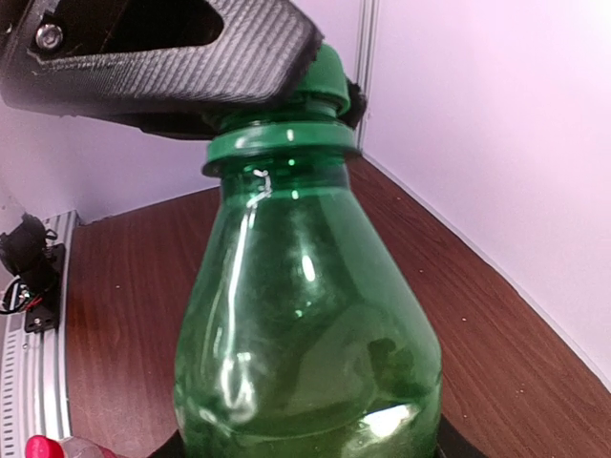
A string stretched from the green cap at (x=324, y=79) to the spot at pixel (x=117, y=162) would measure 0.679 meters.
Measured from the camera, the closer of the spot at pixel (x=145, y=443) and the green cap at (x=324, y=79) is the green cap at (x=324, y=79).
In camera coordinates, the spot at pixel (x=117, y=162) has a depth of 0.591 meters.
